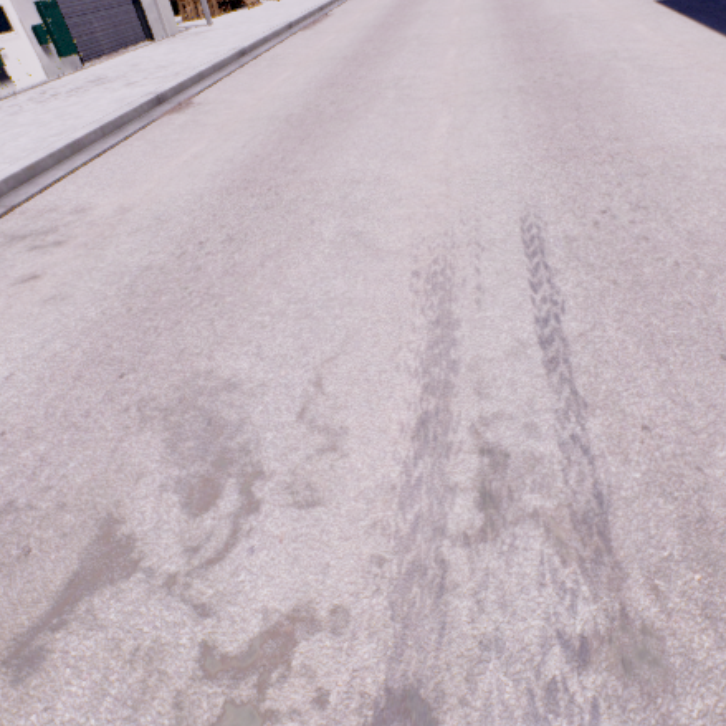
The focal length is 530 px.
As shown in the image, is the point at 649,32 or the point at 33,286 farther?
the point at 649,32

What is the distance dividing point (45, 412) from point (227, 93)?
9551 millimetres

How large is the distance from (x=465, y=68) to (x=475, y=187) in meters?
5.64

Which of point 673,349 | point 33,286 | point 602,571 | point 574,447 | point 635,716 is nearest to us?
point 635,716

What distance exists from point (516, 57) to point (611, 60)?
1.90 meters

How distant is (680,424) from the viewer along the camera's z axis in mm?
2580

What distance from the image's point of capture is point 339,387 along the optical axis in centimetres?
324

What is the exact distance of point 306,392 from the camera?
3258 millimetres

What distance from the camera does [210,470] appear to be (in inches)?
115

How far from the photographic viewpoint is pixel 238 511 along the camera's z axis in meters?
2.69

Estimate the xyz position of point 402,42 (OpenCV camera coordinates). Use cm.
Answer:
(102, -813, 1267)

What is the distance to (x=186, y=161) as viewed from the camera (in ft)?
24.6

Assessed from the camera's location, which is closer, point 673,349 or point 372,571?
point 372,571

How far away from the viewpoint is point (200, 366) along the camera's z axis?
3655 mm

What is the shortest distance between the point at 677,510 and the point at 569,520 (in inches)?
17.8

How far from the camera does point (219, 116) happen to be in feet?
30.7

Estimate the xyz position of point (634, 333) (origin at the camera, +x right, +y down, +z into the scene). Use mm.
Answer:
(1656, -190, 3132)

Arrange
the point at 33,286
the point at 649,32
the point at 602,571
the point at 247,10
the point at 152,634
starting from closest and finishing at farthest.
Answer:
the point at 602,571, the point at 152,634, the point at 33,286, the point at 649,32, the point at 247,10

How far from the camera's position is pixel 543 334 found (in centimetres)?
327

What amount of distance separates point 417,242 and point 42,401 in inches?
119

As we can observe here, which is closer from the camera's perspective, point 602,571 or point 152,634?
point 602,571

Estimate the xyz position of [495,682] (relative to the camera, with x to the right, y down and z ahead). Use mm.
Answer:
(469, 1104, 1933)

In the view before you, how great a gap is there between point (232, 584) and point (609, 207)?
159 inches
